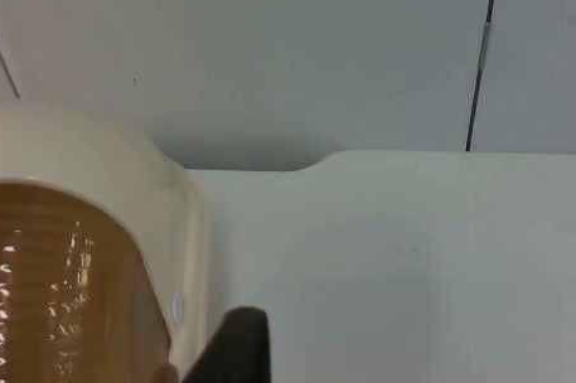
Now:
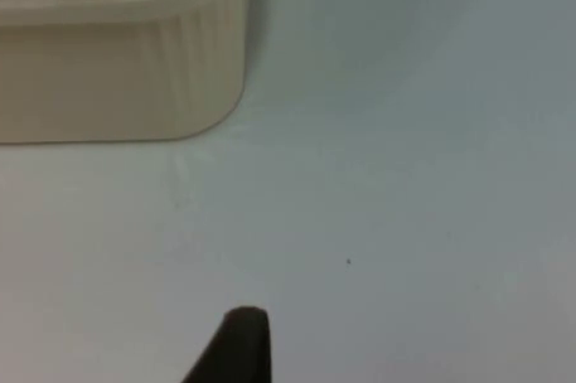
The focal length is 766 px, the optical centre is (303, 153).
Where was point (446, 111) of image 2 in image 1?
out of view
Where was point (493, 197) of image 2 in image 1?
out of view
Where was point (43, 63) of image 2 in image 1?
out of view
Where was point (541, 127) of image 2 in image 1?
out of view
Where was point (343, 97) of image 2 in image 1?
out of view
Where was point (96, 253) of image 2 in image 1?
out of view
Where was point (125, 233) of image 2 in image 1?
out of view
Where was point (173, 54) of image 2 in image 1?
out of view
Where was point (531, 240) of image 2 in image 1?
out of view
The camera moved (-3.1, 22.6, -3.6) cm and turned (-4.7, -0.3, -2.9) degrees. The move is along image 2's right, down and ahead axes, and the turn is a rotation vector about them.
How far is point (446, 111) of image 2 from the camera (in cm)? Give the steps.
In image 1: out of view, so can't triangulate
Depth ≈ 52.1 cm
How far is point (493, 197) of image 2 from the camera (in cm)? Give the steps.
In image 1: out of view, so can't triangulate
Depth ≈ 47.4 cm
